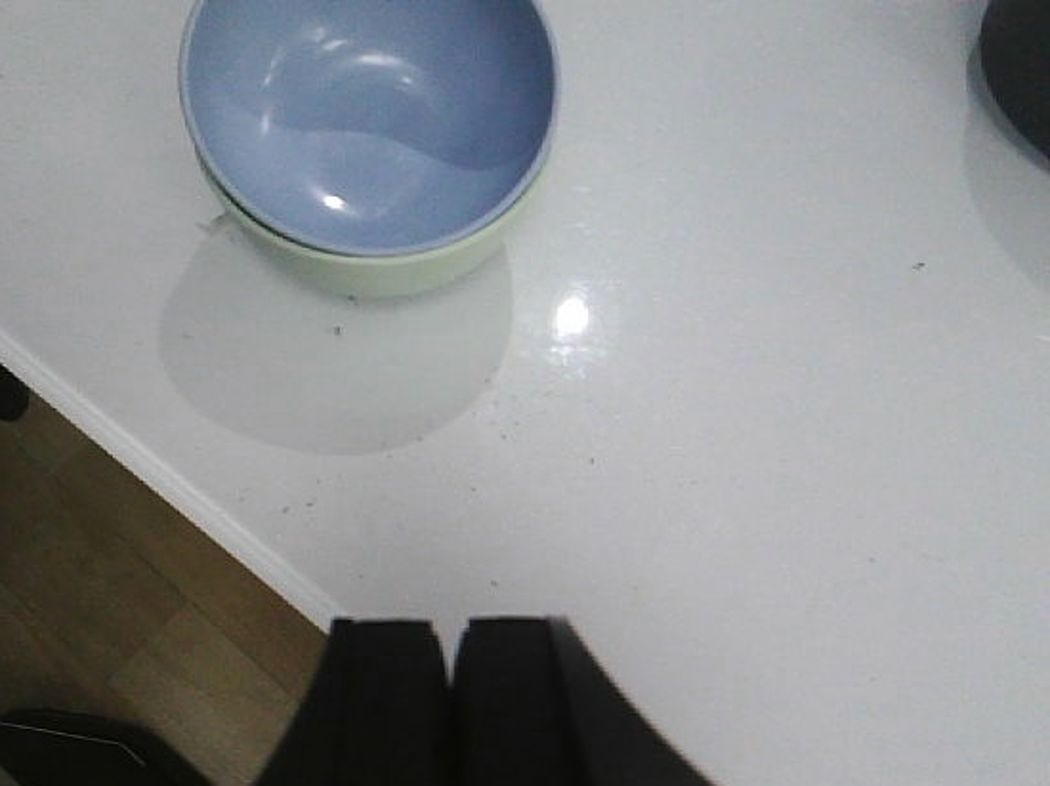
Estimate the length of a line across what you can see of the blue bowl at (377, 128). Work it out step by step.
Real size ≈ 12.8 cm
Edge pixels: (188, 127), (550, 127)
Size in the image = 550 − 188 = 362 px
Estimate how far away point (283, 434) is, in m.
0.359
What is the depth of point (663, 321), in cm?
38.3
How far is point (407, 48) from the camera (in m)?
0.387
